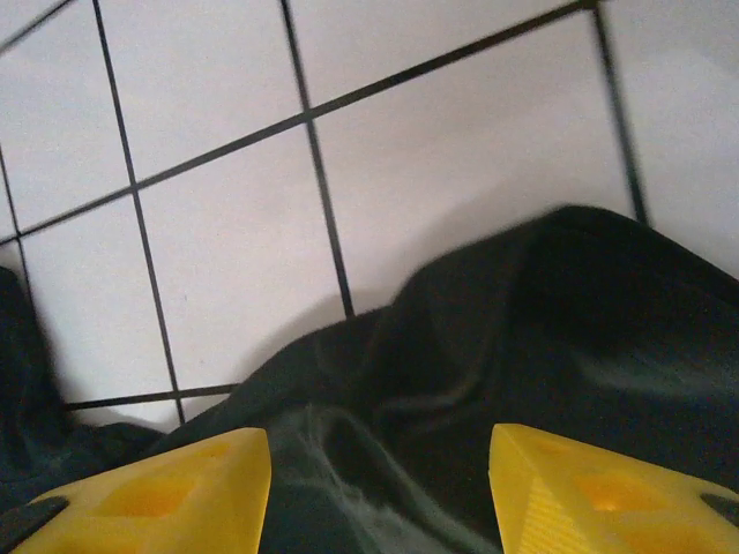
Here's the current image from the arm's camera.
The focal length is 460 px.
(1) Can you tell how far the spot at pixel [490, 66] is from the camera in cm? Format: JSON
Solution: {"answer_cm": 14.4}
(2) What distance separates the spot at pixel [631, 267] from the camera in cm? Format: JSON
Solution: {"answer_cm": 12.4}
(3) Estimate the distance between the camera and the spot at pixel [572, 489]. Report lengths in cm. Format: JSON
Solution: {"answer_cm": 6.5}
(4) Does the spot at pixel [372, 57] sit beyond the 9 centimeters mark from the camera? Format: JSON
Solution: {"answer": true}
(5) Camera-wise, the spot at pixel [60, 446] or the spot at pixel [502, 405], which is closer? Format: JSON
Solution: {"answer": "spot at pixel [502, 405]"}
